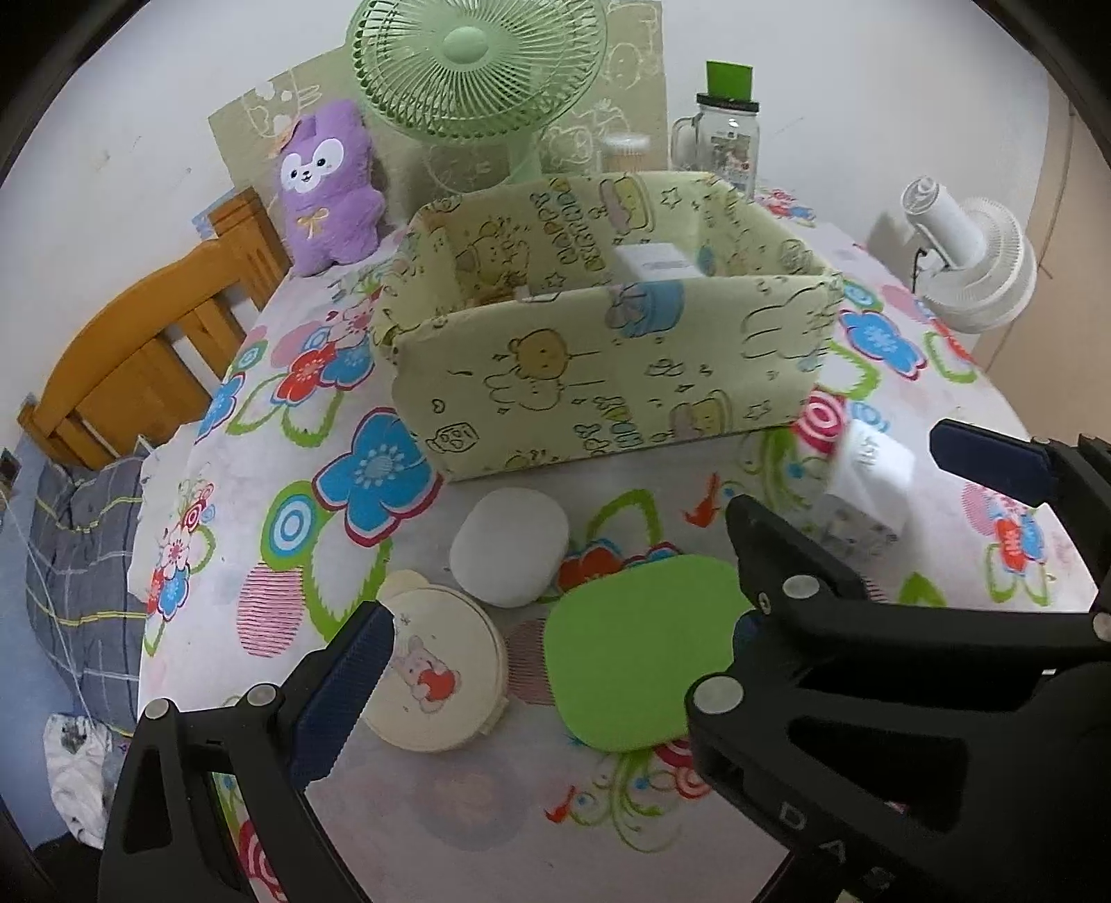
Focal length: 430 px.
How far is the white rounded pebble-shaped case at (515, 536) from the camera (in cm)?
18.8
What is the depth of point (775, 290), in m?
0.136
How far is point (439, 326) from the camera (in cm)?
13.3
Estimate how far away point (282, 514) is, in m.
0.223
